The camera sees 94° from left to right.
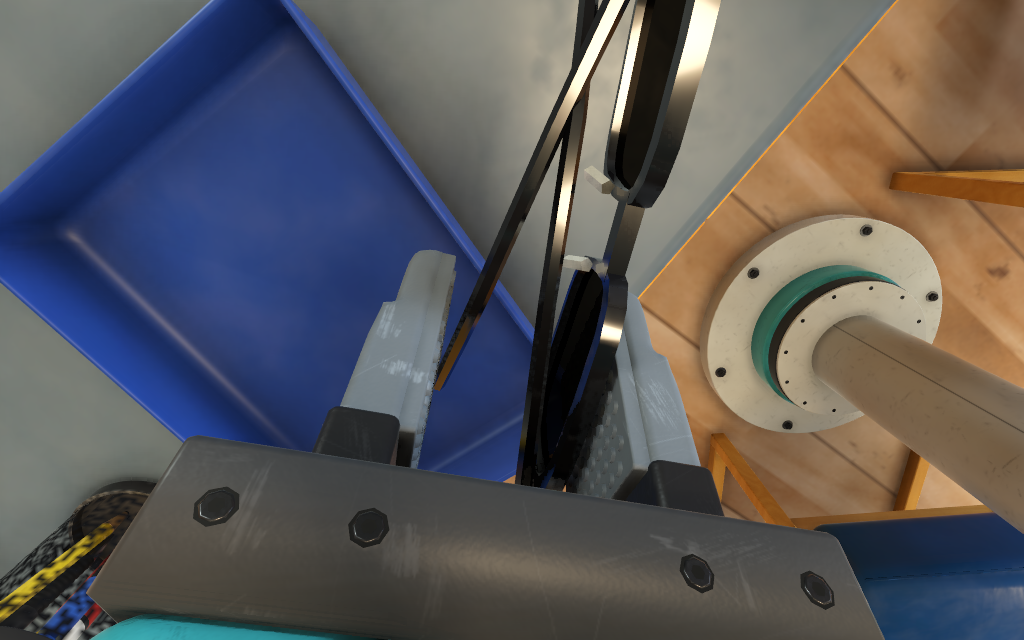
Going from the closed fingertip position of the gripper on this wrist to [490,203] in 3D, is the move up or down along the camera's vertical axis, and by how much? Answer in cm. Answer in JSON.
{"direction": "up", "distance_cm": 5.8}

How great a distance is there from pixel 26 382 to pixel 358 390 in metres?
0.30

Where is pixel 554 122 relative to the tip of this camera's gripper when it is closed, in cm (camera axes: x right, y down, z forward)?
(0.7, -3.9, -4.1)

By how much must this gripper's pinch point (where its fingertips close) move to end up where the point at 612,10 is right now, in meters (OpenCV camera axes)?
(0.017, -0.056, -0.047)

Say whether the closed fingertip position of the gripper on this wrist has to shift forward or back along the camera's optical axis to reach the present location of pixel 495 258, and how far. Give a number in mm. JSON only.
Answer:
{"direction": "back", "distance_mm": 31}

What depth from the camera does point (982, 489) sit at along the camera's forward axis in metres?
0.67

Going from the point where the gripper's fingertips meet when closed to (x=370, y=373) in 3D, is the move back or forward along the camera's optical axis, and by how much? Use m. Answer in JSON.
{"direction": "back", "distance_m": 0.048}

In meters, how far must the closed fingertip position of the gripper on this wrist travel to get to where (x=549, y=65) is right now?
0.14

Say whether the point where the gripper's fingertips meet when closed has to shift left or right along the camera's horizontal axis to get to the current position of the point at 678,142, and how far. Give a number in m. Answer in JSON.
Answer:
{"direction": "right", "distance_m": 0.028}

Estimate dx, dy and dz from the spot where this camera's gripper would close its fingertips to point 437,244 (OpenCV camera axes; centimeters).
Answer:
(-3.8, -3.9, 10.6)

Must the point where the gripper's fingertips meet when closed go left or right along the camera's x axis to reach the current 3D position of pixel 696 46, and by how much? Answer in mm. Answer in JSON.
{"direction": "right", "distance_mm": 29}

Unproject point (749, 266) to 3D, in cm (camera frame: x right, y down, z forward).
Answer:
(51.8, -11.7, 103.8)

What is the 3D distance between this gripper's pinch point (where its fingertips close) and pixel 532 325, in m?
0.13

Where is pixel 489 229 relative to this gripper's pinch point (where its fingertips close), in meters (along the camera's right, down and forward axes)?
(-0.012, -0.046, 0.107)

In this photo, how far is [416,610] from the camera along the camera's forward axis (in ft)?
0.17

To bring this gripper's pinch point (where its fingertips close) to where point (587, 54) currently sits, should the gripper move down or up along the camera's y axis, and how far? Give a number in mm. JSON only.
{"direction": "up", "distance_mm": 50}

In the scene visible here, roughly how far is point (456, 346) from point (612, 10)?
0.249 feet

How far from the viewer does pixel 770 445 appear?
126.8cm

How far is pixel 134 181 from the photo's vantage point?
0.22 metres
